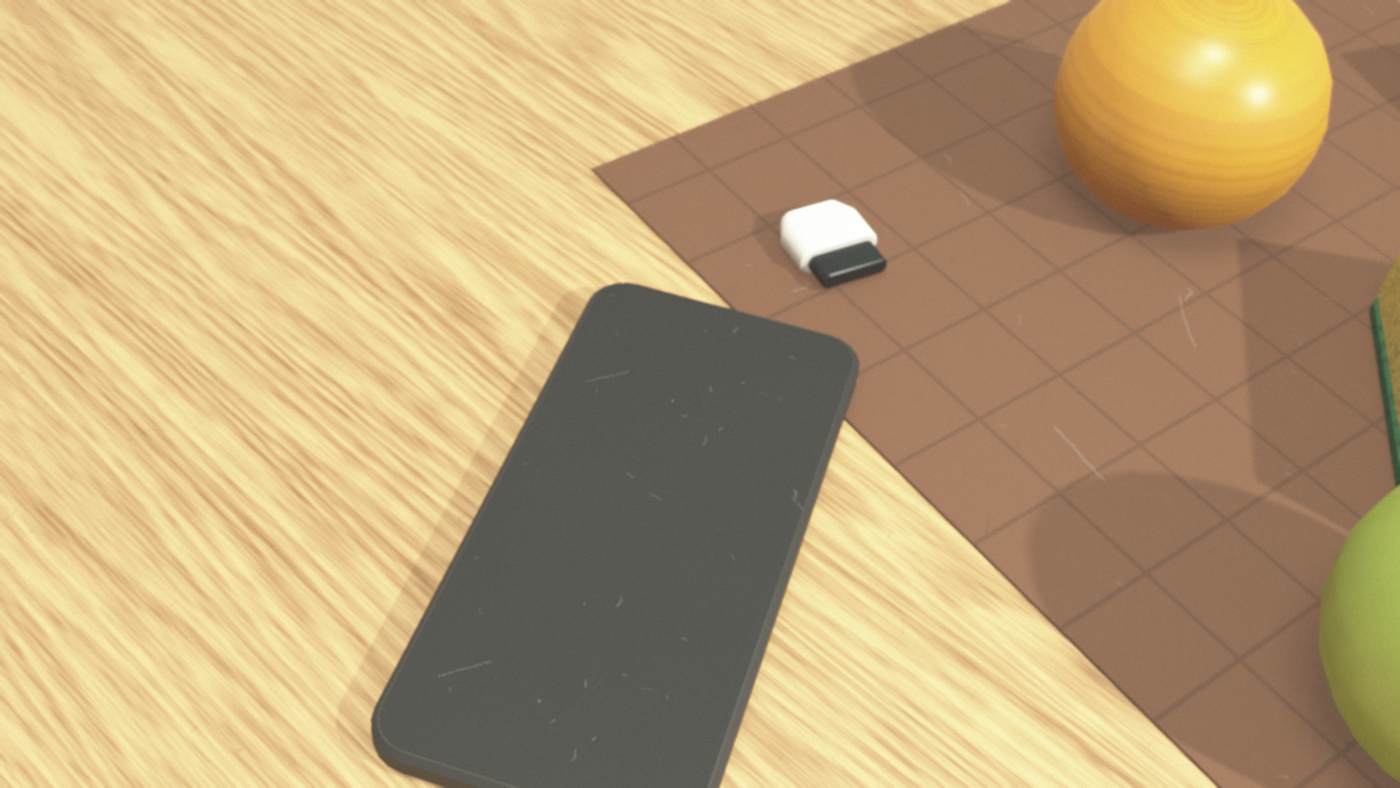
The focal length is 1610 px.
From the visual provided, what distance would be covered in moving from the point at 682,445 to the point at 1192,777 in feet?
0.474

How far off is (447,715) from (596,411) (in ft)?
0.314

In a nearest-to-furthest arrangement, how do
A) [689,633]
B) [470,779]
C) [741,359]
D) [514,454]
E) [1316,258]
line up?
[470,779] → [689,633] → [514,454] → [741,359] → [1316,258]

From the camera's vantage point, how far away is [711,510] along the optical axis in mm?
397

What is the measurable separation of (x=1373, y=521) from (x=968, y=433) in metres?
0.111

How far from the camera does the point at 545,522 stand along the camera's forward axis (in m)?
0.391

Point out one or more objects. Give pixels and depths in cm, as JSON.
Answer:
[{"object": "plug", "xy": [831, 243], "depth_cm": 46.5}]

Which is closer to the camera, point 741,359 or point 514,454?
point 514,454

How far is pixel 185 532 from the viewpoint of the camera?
392mm

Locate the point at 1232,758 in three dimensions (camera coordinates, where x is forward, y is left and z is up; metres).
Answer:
(0.369, -0.122, -0.083)

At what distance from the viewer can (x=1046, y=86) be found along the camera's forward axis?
54.1cm

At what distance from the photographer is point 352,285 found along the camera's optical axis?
45.5 centimetres

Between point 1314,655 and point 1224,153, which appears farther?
point 1224,153

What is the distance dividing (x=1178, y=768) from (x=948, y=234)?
18.2 centimetres

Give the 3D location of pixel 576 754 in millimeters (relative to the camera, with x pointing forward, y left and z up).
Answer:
(348, 27, -78)

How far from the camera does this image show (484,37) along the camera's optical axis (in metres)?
0.539

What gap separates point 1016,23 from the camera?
0.565 meters

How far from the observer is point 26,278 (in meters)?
0.447
